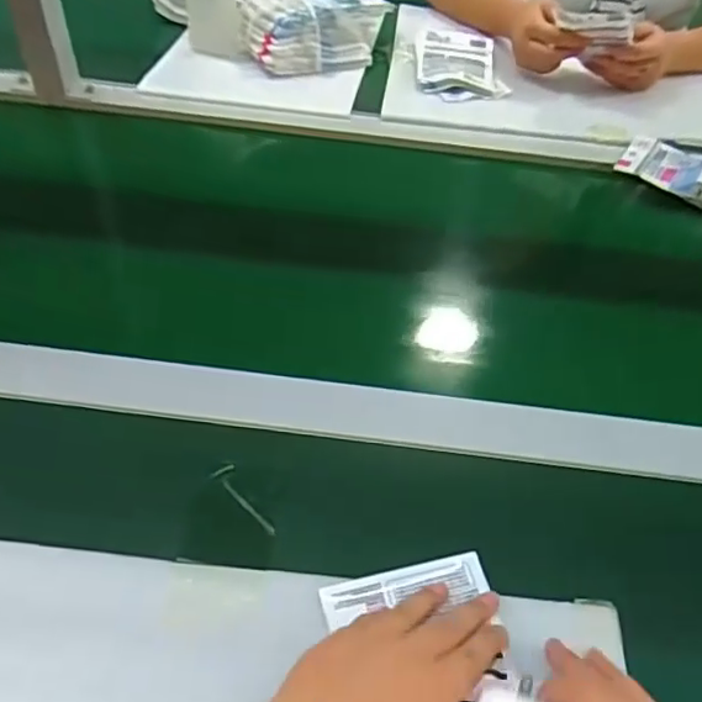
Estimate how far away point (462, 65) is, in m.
0.936
